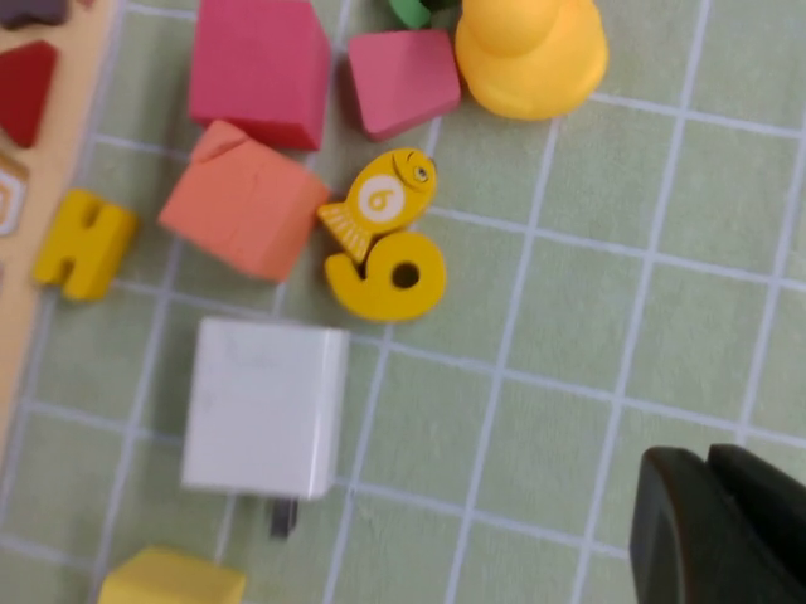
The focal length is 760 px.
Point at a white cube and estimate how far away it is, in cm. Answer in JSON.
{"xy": [265, 404], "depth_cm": 24.0}
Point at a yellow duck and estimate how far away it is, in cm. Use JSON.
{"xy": [529, 52], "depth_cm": 23.5}
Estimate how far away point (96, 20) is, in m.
0.277
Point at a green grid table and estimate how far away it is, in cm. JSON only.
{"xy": [603, 316], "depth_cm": 26.0}
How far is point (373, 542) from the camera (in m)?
0.265
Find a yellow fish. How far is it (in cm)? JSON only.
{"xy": [377, 199], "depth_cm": 25.4}
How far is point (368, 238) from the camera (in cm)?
25.3
